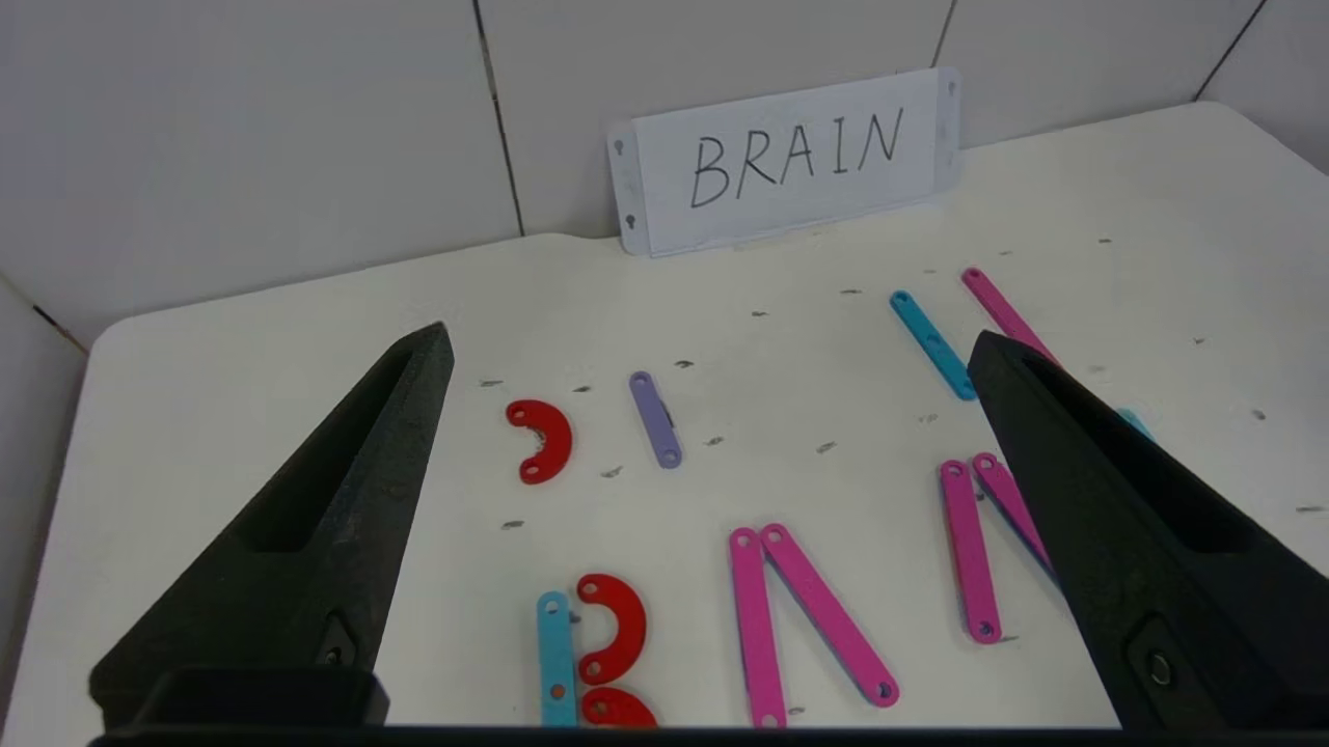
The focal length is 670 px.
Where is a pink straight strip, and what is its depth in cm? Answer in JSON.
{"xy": [833, 620], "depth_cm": 42.6}
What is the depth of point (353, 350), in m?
0.57
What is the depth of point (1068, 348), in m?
0.57
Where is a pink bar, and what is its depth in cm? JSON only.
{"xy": [957, 489], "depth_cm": 48.0}
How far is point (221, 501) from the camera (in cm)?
48.6
